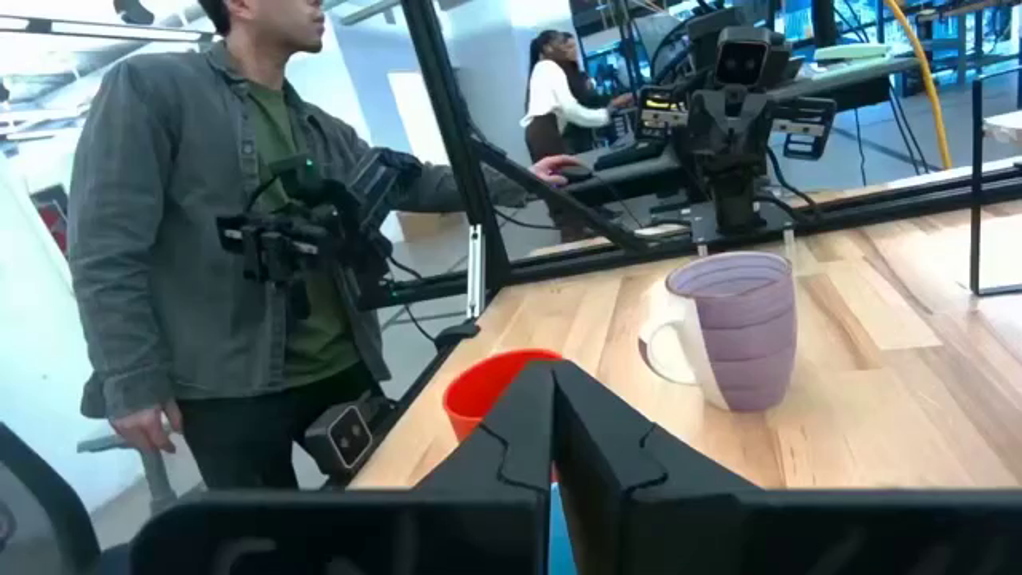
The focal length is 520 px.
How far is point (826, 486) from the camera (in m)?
0.307
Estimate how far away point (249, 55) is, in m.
0.786
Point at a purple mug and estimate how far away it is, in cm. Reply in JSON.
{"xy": [725, 302], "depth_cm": 34.8}
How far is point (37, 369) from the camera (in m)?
2.083
